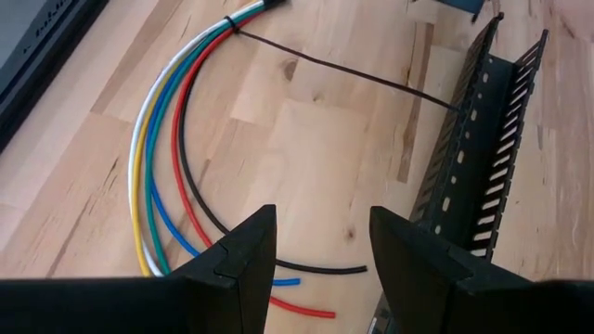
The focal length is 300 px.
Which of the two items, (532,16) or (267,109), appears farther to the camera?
(532,16)

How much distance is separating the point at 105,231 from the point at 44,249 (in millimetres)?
49

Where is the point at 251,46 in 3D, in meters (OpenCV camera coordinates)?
(-0.050, -0.131, 0.319)

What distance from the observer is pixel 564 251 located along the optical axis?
0.830 ft

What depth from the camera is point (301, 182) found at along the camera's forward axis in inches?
10.59

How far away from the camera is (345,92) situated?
0.992 feet

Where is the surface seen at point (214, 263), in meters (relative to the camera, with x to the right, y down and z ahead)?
(-0.018, 0.020, 0.064)

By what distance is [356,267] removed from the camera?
24.5cm

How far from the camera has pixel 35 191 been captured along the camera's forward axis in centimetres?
25.9

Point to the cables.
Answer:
(151,149)

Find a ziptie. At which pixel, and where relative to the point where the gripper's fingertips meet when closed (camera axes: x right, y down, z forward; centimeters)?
[354,72], offset (4.7, -12.0, 20.1)

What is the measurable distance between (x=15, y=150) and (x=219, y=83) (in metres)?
0.194

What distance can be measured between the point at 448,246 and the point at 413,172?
213 millimetres

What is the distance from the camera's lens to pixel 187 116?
0.946ft

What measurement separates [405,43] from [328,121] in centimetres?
13.1

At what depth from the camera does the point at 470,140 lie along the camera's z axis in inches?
11.32

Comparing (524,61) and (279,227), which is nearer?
(279,227)

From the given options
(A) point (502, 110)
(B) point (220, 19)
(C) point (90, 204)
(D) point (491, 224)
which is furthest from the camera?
(B) point (220, 19)

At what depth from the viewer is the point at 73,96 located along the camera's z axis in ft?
0.958
